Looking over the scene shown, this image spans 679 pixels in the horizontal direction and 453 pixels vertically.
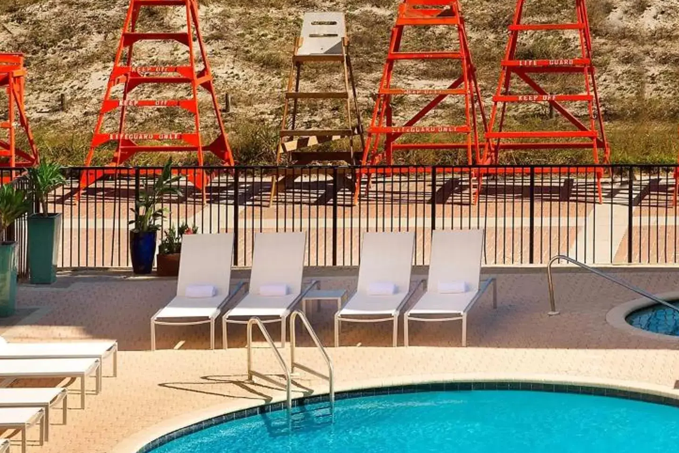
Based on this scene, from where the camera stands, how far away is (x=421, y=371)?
17.7 m

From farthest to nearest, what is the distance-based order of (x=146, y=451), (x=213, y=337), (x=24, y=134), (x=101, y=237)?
(x=24, y=134), (x=101, y=237), (x=213, y=337), (x=146, y=451)

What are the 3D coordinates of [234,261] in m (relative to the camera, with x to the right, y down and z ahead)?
(-1.18, 0.40, 21.75)

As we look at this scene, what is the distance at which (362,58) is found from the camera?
34398 mm

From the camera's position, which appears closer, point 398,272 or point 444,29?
point 398,272

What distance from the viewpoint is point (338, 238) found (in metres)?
23.4

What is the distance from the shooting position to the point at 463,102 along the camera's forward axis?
32976 mm

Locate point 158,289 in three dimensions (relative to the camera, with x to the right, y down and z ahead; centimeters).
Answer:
(-196, 68, 2099)

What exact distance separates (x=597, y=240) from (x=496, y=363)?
5131mm

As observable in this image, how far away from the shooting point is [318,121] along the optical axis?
1252 inches

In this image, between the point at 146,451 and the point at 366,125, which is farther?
the point at 366,125

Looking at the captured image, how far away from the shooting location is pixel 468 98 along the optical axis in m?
26.4

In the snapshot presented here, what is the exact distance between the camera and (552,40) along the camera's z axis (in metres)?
35.3

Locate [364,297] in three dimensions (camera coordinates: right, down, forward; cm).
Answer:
(25, 71, 1924)

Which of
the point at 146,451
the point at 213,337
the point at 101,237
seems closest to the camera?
the point at 146,451

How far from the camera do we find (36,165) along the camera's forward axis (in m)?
25.5

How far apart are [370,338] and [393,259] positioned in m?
0.93

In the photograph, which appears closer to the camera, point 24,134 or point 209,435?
point 209,435

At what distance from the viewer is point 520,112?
104ft

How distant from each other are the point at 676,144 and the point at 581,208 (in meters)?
5.17

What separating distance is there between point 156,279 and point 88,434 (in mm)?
5583

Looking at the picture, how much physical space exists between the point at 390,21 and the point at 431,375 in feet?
62.6

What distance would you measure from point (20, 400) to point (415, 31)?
20953mm
